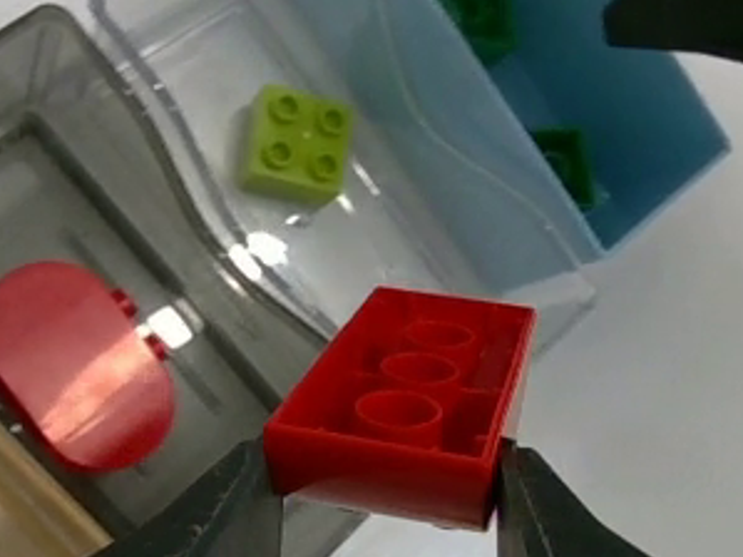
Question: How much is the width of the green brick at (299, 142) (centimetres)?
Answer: 3.3 centimetres

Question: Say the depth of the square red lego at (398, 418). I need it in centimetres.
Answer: 14.8 centimetres

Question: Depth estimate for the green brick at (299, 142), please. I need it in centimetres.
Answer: 32.6 centimetres

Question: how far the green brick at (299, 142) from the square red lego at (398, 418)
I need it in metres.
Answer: 0.198 metres

